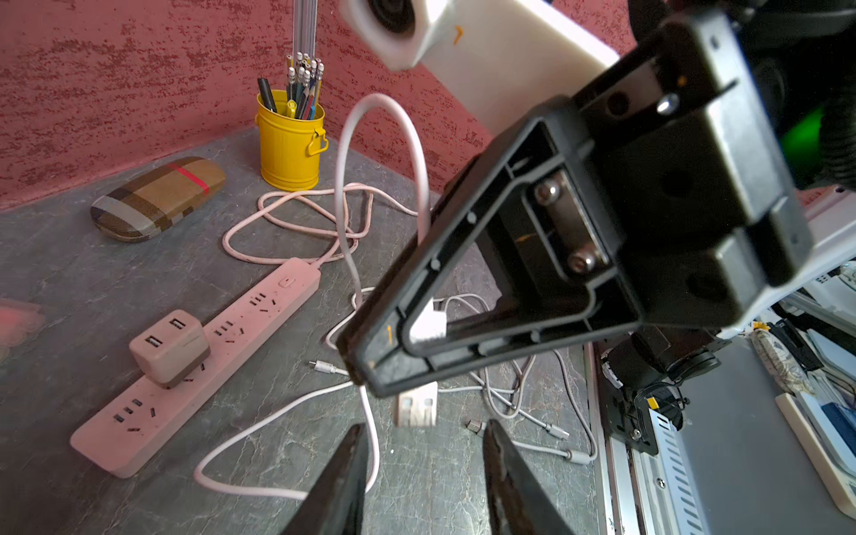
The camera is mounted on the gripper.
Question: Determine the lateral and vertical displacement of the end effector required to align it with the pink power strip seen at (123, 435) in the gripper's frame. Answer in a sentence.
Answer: I'd say 8.6 inches left and 4.5 inches down.

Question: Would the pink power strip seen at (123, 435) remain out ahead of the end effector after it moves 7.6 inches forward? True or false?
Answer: False

